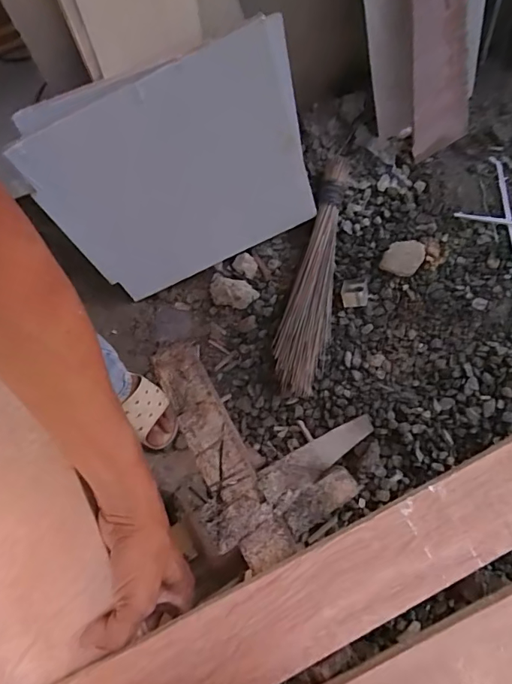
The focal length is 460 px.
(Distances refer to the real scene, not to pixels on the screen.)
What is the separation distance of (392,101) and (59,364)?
3.260 ft

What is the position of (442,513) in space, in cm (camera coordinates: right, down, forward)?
(13.8, 12.7, 33.7)

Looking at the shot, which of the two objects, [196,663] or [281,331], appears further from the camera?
[281,331]

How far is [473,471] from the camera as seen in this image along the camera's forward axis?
1.133ft

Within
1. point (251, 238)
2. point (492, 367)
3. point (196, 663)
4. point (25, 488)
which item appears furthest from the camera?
point (251, 238)

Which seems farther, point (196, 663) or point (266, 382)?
point (266, 382)

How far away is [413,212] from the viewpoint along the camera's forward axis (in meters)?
1.00

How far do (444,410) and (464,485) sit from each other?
622 millimetres

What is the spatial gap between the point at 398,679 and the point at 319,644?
78mm

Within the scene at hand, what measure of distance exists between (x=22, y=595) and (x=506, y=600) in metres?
0.37

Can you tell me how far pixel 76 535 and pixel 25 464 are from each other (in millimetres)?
70

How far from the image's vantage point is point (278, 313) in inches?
40.88

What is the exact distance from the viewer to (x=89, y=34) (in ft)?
2.35

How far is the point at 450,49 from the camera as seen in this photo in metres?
0.85

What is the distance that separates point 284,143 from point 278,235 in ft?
0.72

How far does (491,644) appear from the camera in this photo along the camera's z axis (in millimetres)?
344

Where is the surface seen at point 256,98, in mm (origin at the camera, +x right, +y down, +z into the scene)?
(1, -423, 794)

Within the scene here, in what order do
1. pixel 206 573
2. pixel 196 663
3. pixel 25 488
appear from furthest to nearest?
pixel 206 573
pixel 25 488
pixel 196 663

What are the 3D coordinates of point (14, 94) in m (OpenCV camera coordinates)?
(-0.739, -0.758, 1.400)

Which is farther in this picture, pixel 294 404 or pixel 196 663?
pixel 294 404

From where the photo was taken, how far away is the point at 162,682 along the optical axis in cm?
31.9

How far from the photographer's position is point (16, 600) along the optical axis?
0.35 metres

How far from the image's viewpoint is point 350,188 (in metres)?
1.05
